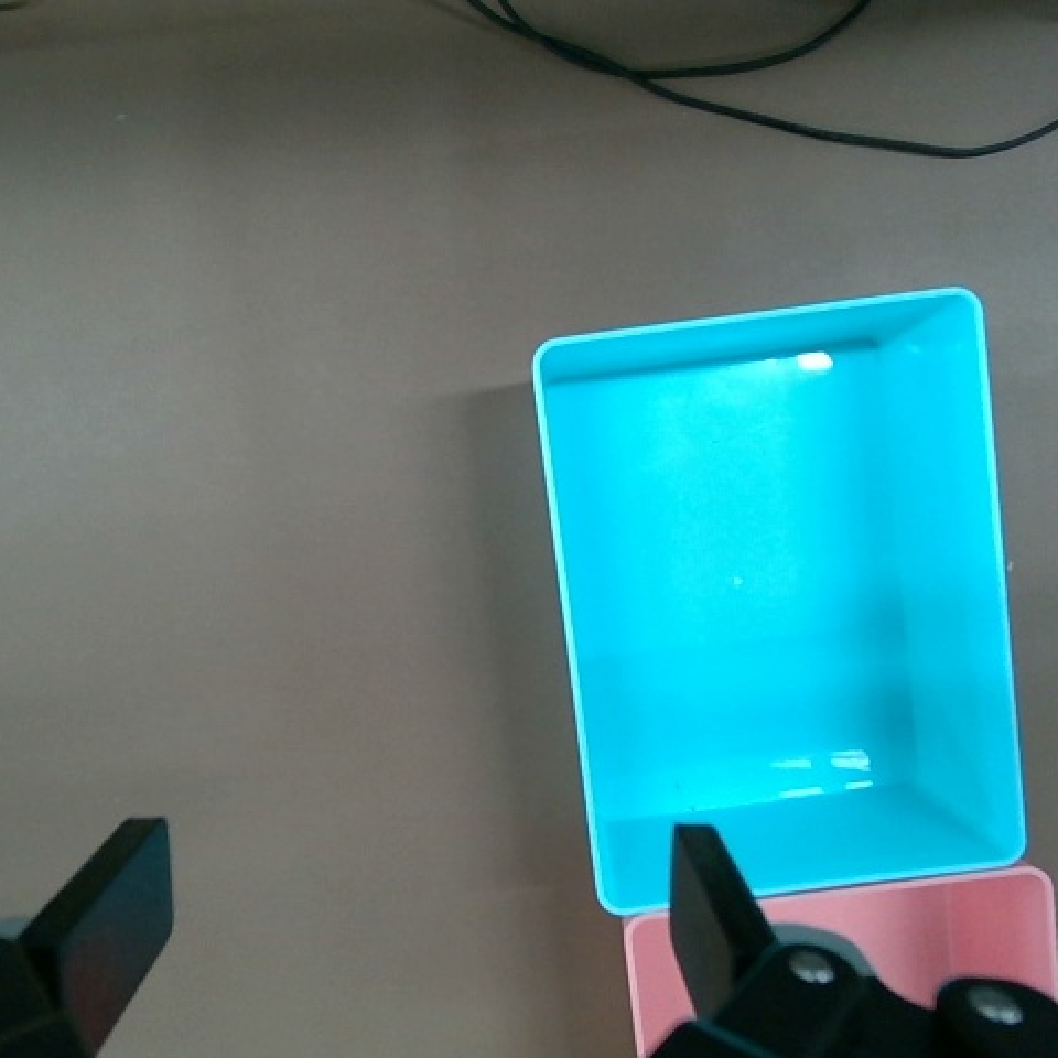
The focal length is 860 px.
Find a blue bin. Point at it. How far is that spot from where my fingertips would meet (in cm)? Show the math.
Where the fingertips would meet: pixel (429, 843), depth ≈ 16.4 cm
Blue bin: pixel (776, 505), depth ≈ 55.6 cm
Ahead = object depth - fingertip depth = 55.6 - 16.4 = 39.2 cm
Right of the fingertips ≈ 20.1 cm
Down from the fingertips ≈ -7.7 cm
Distance = √(ahead² + right² + down²) = √(39.2² + 20.1² + (-7.7)²) = 44.7 cm
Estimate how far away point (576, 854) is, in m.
0.572
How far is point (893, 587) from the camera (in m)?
0.559
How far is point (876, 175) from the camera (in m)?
0.545
